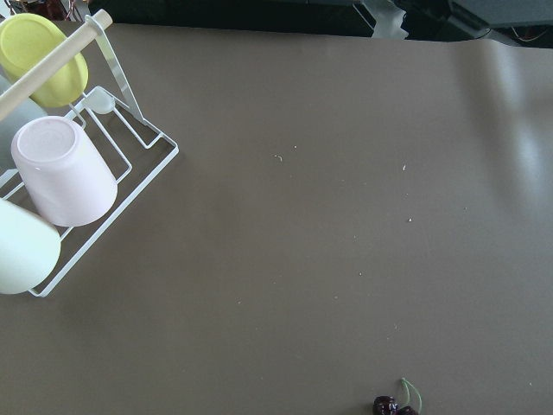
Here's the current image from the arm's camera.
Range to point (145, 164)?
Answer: 49.6 cm.
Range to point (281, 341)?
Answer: 45.6 cm.
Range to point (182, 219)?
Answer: 48.4 cm.
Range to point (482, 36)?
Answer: 61.2 cm.
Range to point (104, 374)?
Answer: 42.7 cm.
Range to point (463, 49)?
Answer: 60.0 cm.
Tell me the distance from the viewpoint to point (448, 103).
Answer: 57.1 cm.
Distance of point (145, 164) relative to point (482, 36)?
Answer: 53.3 cm.
